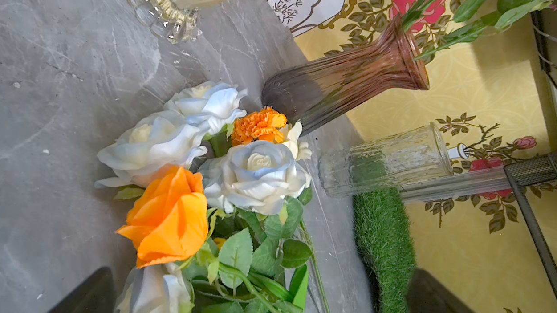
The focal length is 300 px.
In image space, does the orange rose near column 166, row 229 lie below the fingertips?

No.

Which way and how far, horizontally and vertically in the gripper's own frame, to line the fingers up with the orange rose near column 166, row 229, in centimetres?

It's 5.9 cm to the left and 6.2 cm down.

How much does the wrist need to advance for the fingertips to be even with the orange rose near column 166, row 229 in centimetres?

That'd be 8.1 cm.

